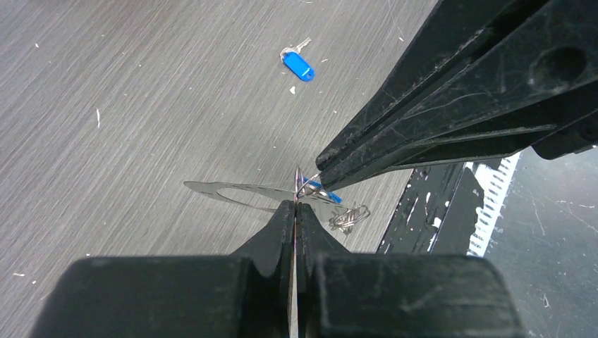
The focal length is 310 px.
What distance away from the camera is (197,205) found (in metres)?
0.357

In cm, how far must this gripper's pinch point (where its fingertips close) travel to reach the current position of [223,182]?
23.5

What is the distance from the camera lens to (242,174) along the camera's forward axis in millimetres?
372

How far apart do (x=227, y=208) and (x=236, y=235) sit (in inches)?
1.31

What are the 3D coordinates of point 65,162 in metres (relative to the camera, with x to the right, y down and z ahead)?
(-0.270, -0.010, 0.349)

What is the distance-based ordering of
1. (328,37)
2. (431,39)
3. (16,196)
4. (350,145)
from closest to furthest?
(431,39) < (350,145) < (16,196) < (328,37)

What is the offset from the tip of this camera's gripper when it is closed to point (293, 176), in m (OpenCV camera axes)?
(-0.004, -0.011, 0.231)

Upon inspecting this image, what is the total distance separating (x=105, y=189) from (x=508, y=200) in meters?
0.511

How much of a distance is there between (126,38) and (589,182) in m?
0.666

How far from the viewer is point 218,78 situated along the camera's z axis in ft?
1.299

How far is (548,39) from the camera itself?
63 millimetres

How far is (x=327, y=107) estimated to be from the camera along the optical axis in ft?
1.333

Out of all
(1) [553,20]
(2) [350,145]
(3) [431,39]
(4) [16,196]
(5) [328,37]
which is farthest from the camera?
(5) [328,37]

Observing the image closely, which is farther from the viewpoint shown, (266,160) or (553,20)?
(266,160)

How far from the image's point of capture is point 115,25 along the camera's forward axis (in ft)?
1.292

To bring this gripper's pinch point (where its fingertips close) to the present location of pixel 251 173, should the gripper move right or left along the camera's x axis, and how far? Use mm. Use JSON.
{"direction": "left", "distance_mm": 56}

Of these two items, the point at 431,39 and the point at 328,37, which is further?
the point at 328,37

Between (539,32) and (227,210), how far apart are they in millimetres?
335

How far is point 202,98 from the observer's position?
0.387m

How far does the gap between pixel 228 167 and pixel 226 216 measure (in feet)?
0.193

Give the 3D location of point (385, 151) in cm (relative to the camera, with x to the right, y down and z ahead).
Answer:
(2.8, -0.6, 9.7)

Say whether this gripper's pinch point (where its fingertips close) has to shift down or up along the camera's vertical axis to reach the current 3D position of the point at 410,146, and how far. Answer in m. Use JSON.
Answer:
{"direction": "up", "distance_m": 0.025}

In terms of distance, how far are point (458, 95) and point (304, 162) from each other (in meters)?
0.309

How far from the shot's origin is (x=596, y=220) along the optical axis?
0.417m

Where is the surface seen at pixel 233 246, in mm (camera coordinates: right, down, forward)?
(-76, 88, 353)

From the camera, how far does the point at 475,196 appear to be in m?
0.403

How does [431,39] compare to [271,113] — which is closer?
[431,39]
